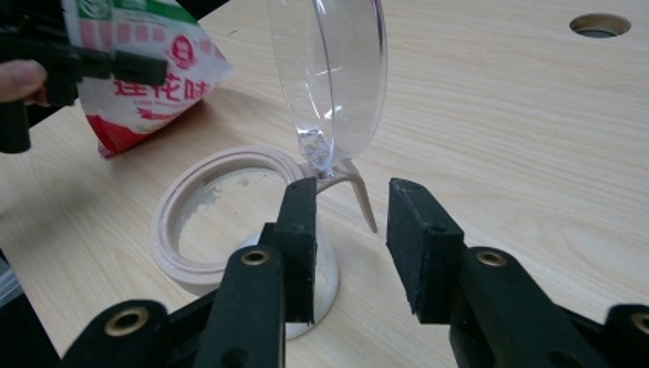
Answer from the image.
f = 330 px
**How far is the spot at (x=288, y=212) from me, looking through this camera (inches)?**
The depth is 3.3 in.

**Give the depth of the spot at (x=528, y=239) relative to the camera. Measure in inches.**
8.3 in, roughly.

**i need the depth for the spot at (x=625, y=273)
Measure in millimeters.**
I'd say 188 mm.

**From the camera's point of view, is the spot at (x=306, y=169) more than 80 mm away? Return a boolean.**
True

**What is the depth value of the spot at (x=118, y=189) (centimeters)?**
Depth: 32.9 cm.

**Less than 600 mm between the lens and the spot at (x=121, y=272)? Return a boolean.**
True

